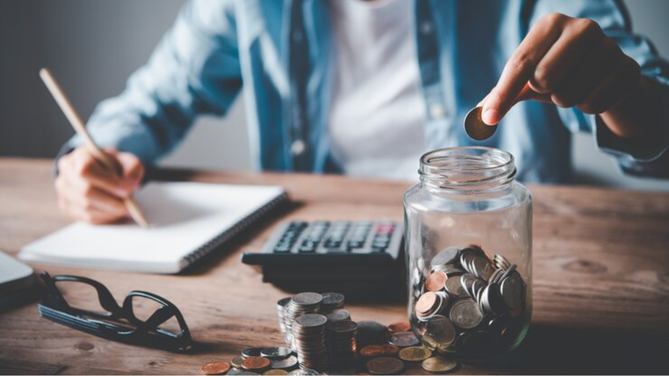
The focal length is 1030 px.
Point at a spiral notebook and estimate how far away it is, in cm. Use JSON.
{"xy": [167, 231], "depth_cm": 88.5}
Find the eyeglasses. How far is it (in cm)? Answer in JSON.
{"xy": [116, 316], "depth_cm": 72.2}
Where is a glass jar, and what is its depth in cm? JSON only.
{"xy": [468, 253], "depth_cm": 66.9}
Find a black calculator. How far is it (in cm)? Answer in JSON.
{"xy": [334, 257], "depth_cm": 74.7}
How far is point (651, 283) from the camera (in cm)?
75.4
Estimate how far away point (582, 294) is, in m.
0.743
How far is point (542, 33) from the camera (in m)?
0.685
